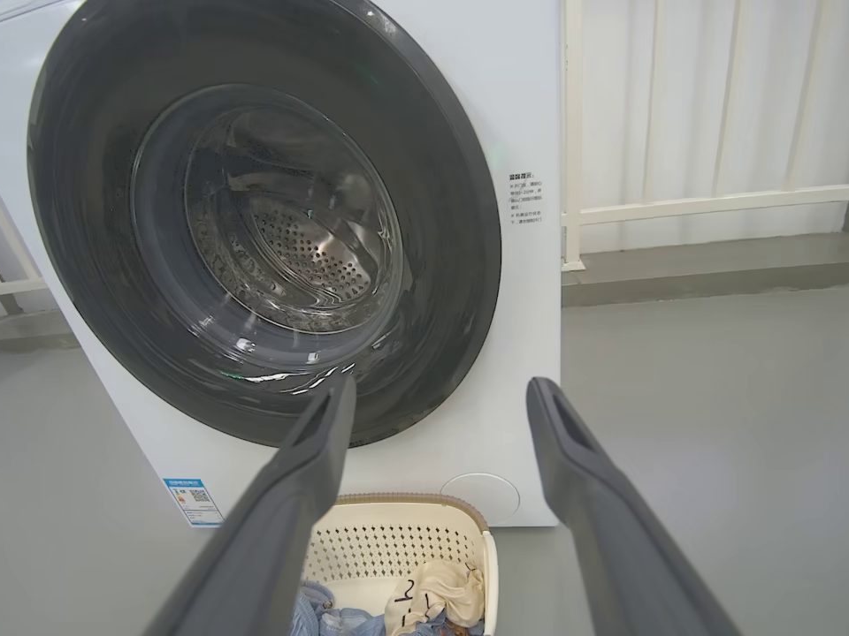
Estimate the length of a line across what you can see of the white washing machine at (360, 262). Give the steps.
Physical size ~ 54.9 cm
Edges: (36, 262), (558, 262)
Apparent size = 558 - 36 = 522 px
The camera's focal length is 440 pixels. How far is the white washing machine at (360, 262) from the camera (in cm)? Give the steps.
Distance = focal length * physical size / apparent size = 440 * 54.9 / 522 = 46.3 cm
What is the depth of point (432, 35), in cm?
34.1
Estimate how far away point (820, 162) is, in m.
1.01
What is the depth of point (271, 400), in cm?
48.6
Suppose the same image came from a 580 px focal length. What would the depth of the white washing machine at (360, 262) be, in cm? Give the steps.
Distance = focal length * physical size / apparent size = 580 * 54.9 / 522 = 61.0 cm
